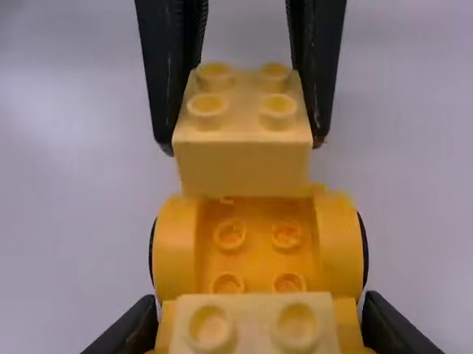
Tell me the gap between the fingertips and the block seen at (240, 341). Tell me briefly.
That's about 0.037 metres.
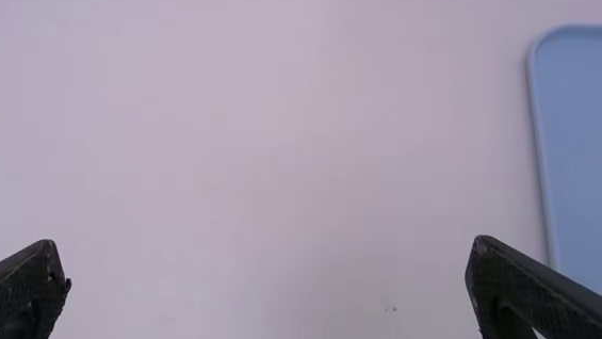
Tell me the gap between the fingertips and the blue tray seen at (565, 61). Tell me briefly.
That's about 0.313 metres.
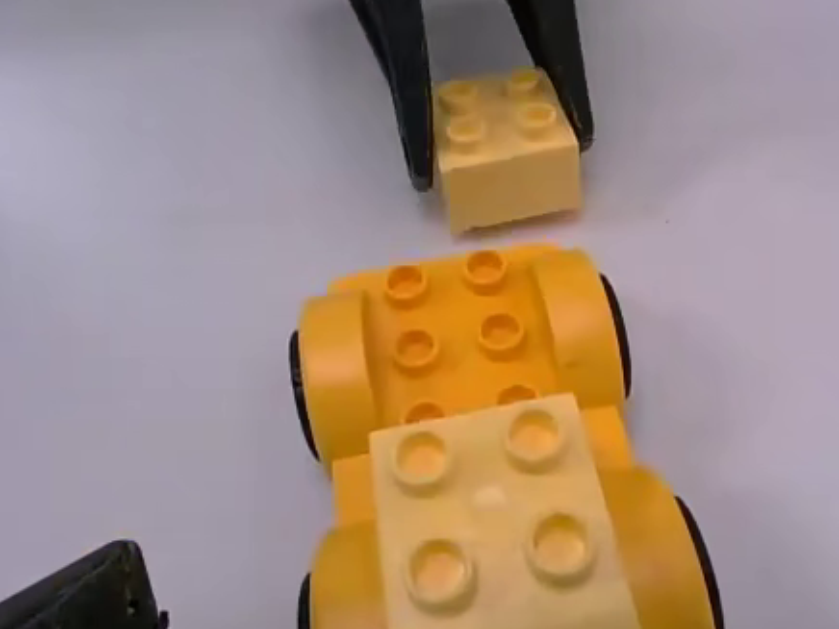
Tell me the gap between the fingertips and the pale yellow block seen at (514, 628). Tell me briefly.
That's about 0.006 metres.
